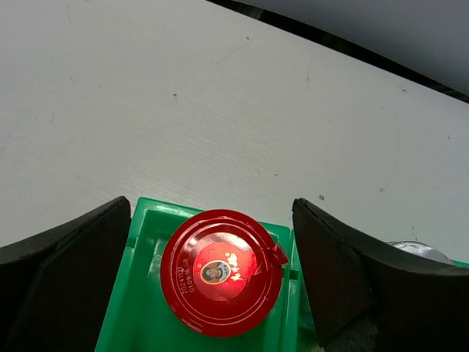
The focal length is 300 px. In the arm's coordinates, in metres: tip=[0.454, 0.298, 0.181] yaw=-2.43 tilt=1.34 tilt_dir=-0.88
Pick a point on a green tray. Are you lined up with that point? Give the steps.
Green tray: pixel (140, 323)
Spot straight below the gripper: (208, 219)
Offset right in the image ≈ -0.052 m
Offset up in the image ≈ -0.056 m
Image right, in the arm's axes = (cos(yaw), sin(yaw)) = (cos(-2.43), sin(-2.43)) = (-0.757, -0.653)
Image up, in the arm's axes = (-sin(yaw), cos(yaw)) = (0.653, -0.757)
Move = offset right · image right + offset up · image up = -0.052 · (-0.757, -0.653) + (-0.056) · (0.653, -0.757) = (0.003, 0.076) m
Goal = tip + move = (0.454, 0.298) + (0.003, 0.076) = (0.457, 0.374) m
Length of the move = √(0.003² + 0.076²) = 0.076 m
Lined up (within 0.02 m)? 0.076 ≥ 0.02, so no
